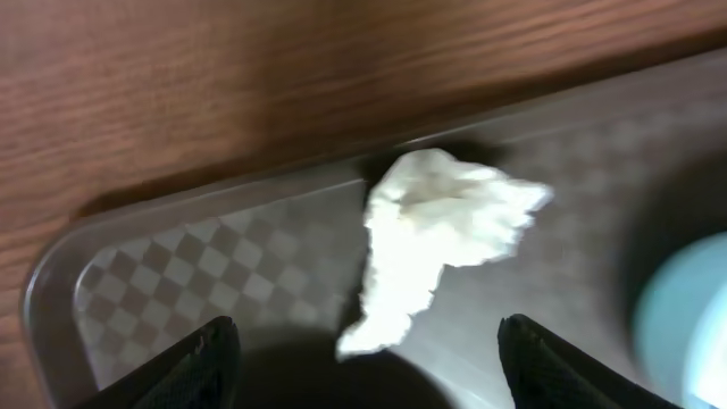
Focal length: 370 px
distance, fingertips to the crumpled white paper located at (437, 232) (centimetres): 6.0
fingertip distance (the light-blue bowl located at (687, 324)) (centimetres): 14.2
the brown serving tray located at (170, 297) lateral side relative to the gripper: left
TCP to the brown serving tray along tool axis (centimetres): 7.0
